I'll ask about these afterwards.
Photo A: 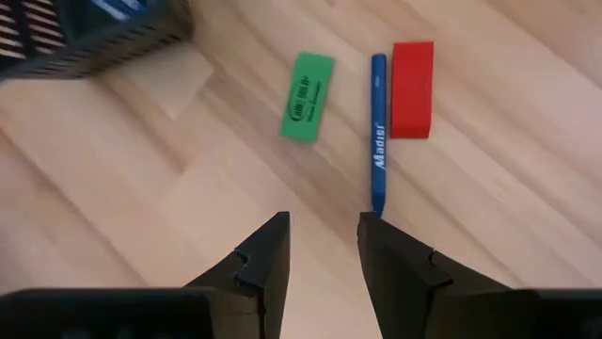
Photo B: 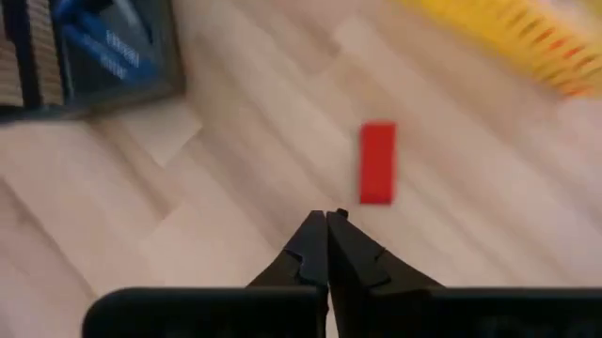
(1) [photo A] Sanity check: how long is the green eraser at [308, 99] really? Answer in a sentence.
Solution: The physical length of the green eraser at [308, 99] comes to roughly 4.9 centimetres.
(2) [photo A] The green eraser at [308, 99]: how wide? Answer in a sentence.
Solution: The physical width of the green eraser at [308, 99] comes out to 2.1 centimetres.
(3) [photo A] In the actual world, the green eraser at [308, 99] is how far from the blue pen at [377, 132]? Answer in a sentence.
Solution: The Euclidean distance from the green eraser at [308, 99] to the blue pen at [377, 132] measures 4.2 centimetres.
